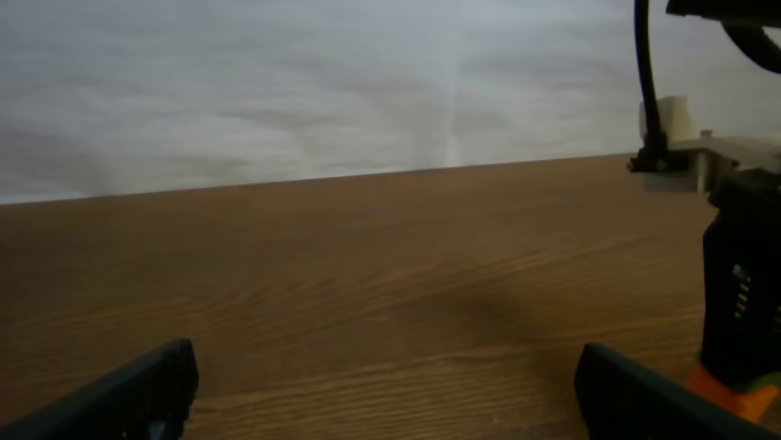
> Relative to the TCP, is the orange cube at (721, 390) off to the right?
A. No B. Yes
B
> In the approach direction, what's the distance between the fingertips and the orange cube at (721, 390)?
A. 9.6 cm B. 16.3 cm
A
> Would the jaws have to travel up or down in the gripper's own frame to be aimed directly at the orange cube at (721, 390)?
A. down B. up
A
